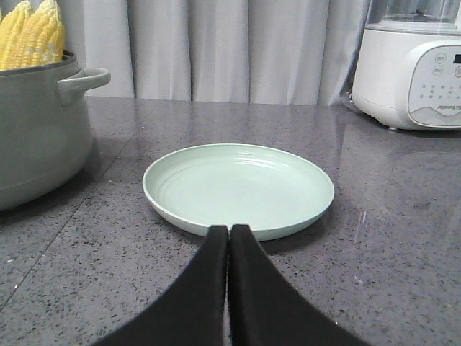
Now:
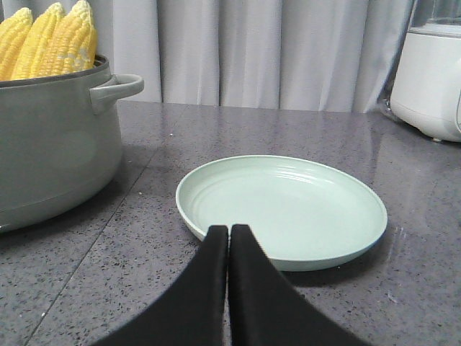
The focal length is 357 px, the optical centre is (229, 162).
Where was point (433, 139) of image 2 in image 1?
[389, 128]
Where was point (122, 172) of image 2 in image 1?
[93, 163]
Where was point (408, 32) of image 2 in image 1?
[366, 28]
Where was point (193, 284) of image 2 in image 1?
on the gripper
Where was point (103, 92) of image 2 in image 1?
[70, 84]
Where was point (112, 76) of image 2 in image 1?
[80, 70]
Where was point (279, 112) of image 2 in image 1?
[249, 106]
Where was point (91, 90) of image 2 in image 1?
[58, 82]
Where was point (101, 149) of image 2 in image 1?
[71, 138]
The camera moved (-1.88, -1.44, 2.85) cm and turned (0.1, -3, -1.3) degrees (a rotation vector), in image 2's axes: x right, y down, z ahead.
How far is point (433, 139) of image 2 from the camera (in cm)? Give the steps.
In image 1: (389, 128)
Lens distortion: small
Without the rotation = (389, 128) rotated by (-0.1, 3, 1.3) degrees = (413, 132)
Disparity in x = 413 - 433 = -20 px
Pixels from centre = 413 - 229 = 184 px
Depth = (focal length * move right - pixels from centre * move ahead) / disparity = (357 * (-1.88) - 184 * 2.85) / (-20) = (-671.16 - 524.4) / (-20) = -1195.56 / (-20) = 59.8 cm
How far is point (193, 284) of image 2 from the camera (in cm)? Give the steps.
In image 1: it moves with the camera, so can't triangulate
Depth by eye: about 8.0 cm
